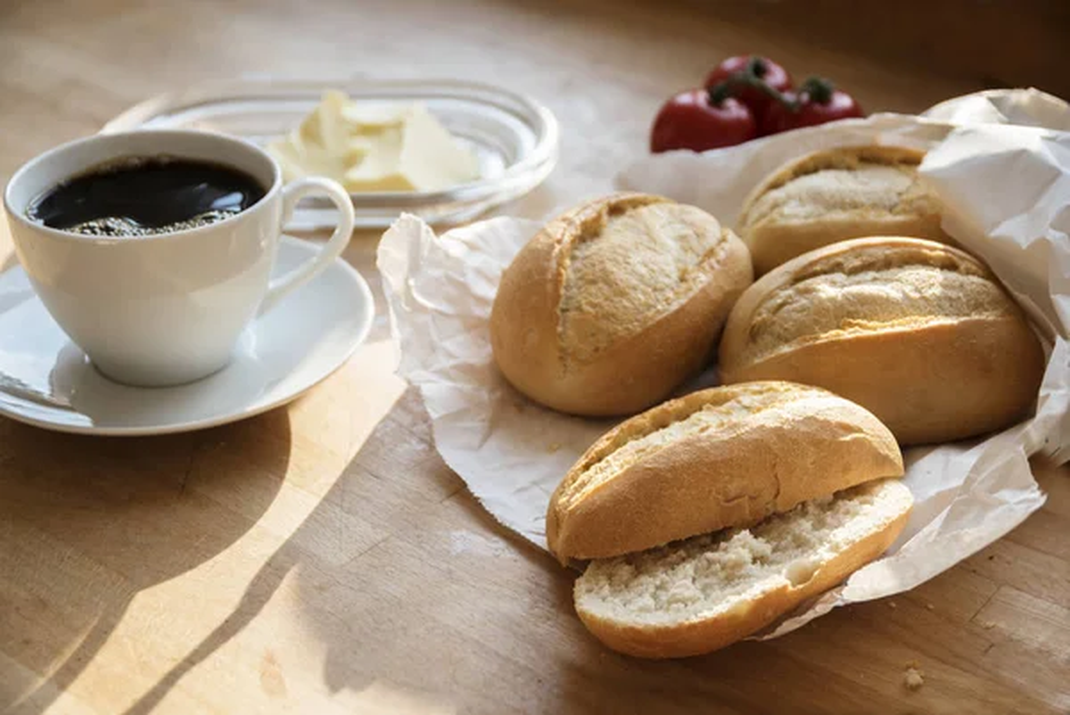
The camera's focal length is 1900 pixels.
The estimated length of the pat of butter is 8.7 cm.
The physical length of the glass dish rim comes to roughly 19.6 cm.
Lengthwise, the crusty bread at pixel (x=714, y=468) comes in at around 10.8 cm.
